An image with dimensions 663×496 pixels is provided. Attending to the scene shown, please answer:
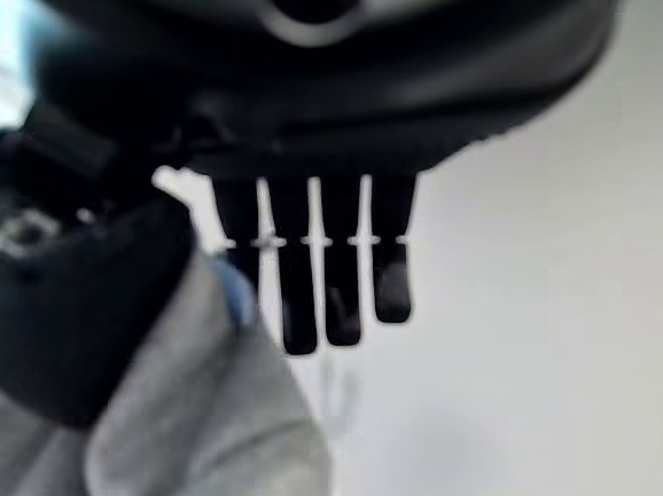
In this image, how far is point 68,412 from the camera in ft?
0.240

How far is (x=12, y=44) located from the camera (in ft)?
0.160

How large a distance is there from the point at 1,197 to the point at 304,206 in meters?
0.065

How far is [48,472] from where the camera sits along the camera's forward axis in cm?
8.2

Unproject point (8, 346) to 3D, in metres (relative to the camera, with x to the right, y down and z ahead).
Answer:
(-0.062, 0.019, 0.065)

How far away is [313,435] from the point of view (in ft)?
0.316

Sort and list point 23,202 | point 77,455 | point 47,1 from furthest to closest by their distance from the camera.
point 77,455
point 23,202
point 47,1

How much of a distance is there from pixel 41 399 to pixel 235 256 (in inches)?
2.14

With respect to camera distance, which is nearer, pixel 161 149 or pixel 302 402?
pixel 161 149

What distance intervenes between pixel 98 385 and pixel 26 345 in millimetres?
16

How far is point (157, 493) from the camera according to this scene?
0.257 feet

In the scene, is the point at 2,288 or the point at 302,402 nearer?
the point at 2,288

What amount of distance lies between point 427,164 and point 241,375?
0.070m

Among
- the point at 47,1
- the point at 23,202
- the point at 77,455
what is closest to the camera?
the point at 47,1

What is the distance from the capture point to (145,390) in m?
0.076

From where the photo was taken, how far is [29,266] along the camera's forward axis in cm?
6.0

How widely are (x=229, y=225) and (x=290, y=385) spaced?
1.98 inches

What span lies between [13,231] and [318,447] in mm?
88

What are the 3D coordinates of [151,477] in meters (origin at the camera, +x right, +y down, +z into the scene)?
(-0.042, 0.053, 0.078)

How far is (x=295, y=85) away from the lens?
52 mm

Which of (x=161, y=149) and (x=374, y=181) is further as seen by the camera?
(x=374, y=181)

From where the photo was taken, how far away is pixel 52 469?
3.25 inches

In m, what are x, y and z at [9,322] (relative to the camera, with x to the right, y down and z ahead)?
(-0.059, 0.014, 0.061)
